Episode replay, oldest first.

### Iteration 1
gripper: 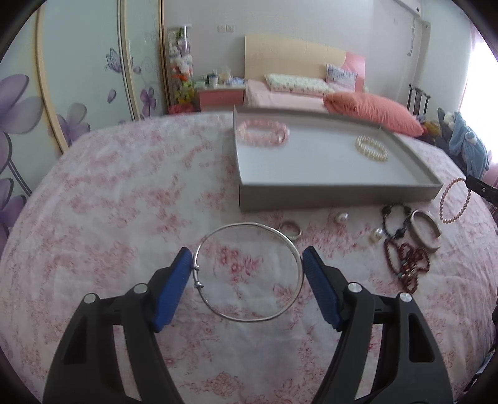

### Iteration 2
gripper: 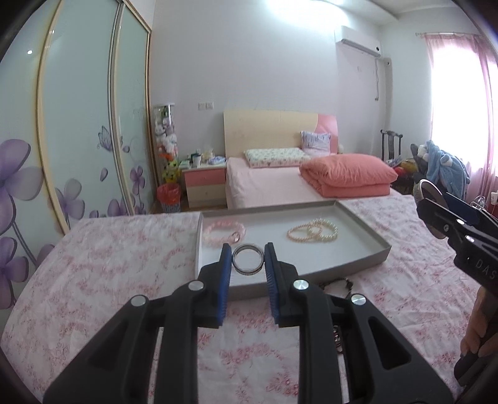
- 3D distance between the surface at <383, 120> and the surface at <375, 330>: 3.506m
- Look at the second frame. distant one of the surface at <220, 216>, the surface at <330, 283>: The surface at <220, 216>
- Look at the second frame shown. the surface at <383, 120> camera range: 2.375m
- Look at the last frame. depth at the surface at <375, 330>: 0.047m
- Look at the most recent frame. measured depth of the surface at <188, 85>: 1.830m
